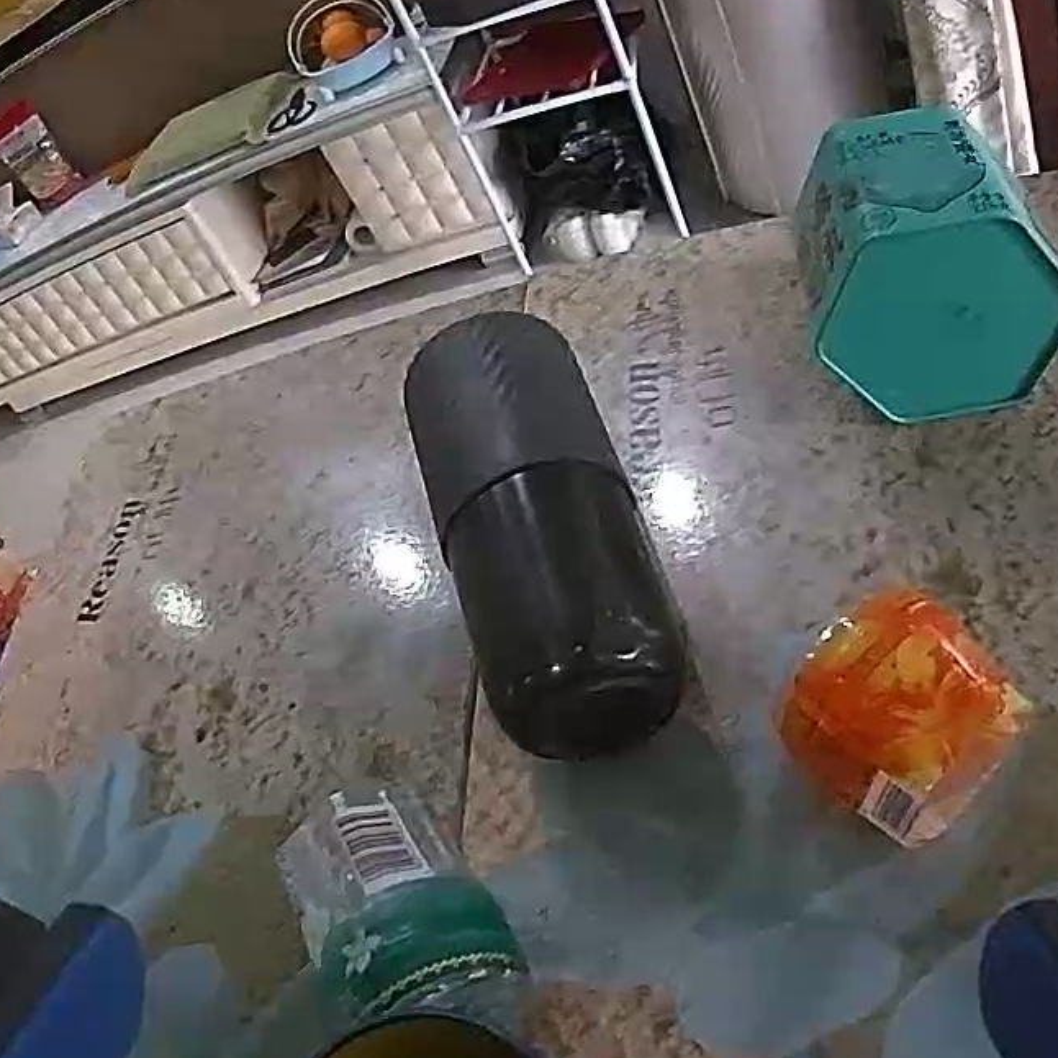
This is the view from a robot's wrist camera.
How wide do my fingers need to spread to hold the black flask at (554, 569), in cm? About 7.0 centimeters
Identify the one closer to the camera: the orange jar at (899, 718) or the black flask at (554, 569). The orange jar
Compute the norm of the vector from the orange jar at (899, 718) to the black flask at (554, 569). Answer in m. About 0.124 meters
